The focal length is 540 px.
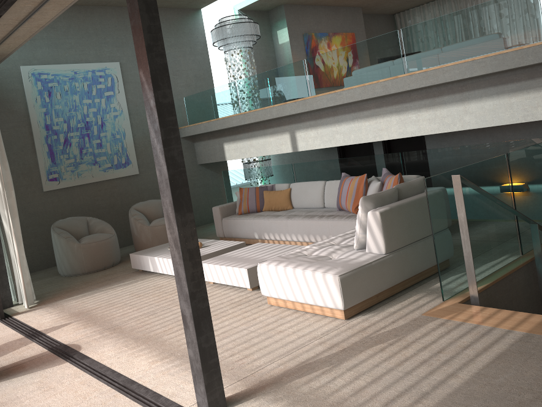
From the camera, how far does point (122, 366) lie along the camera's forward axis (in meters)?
4.11

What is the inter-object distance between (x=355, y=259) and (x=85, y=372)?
2.28 meters

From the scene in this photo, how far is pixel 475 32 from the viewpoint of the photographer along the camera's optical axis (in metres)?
5.88

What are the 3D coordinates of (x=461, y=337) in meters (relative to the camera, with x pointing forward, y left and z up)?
(3.65, -1.24, -0.87)

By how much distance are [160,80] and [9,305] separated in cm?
476

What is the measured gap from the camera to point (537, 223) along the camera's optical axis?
5458mm

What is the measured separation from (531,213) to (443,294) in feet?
5.54

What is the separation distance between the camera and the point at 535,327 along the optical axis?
3.62 meters

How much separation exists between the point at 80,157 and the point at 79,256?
84.4 inches

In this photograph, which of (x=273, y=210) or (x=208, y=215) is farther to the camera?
(x=208, y=215)

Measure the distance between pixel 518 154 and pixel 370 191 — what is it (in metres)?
1.79

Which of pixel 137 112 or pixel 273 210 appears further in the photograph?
pixel 137 112

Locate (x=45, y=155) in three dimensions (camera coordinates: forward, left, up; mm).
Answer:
(8724, 3680, 779)

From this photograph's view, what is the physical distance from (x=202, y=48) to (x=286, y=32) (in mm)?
2049

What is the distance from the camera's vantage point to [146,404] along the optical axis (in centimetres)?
344

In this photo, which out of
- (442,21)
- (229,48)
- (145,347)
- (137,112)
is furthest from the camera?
(229,48)

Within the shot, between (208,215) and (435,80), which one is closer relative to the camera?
(435,80)

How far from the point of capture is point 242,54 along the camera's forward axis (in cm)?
1108

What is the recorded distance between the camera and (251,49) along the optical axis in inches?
423

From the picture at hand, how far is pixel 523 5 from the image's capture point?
5448 mm

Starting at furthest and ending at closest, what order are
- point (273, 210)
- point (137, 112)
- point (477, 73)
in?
point (137, 112), point (273, 210), point (477, 73)

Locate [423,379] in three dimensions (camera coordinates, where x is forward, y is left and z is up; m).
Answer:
(3.18, -0.86, -0.99)

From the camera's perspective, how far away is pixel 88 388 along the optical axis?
3.85 meters
